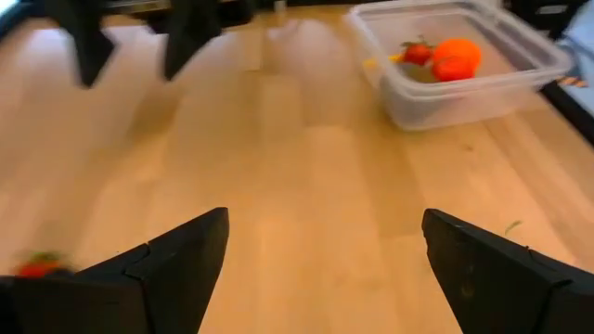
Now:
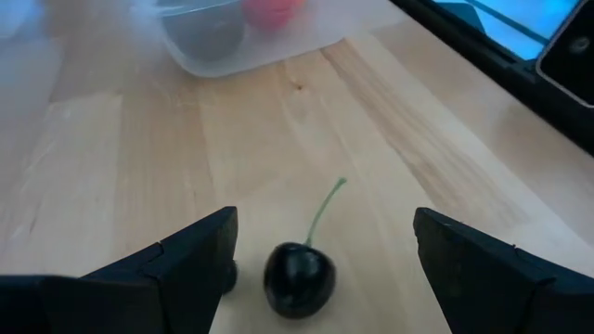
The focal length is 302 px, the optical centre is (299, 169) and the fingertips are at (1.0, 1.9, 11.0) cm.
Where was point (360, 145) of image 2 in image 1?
[518, 202]
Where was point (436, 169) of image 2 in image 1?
[569, 228]
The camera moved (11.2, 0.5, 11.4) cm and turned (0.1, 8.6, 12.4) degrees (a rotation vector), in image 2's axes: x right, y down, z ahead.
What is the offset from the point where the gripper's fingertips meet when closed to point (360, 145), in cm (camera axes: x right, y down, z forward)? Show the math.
Match in image 1: (518, 202)
Lens distortion: small
With the camera's turn undone = (518, 202) rotated by (-0.1, -8.6, -12.4) degrees = (457, 161)
Shift in x = 457 - 360 = 97 px
Pixels from centre = 457 - 299 = 158 px
Depth = (focal length × move right - pixels from centre × move ahead) / shift = (302 × 11.2 - 158 × 11.4) / 97 = (3382.4 - 1801.2) / 97 = 1581.2 / 97 = 16.3 cm
Right of the camera = (x - centre x) × depth / focal length = (360 - 299) × 16.3 / 302 = 3.3 cm
Down from the camera = (y - centre y) × depth / focal length = (145 - 169) × 16.3 / 302 = -1.3 cm
Offset = (right, down, depth) - fingertips = (3.3, -1.3, 16.3) - (1.0, 1.9, 11.0) = (2.3, -3.2, 5.3) cm
Between the fingers? no
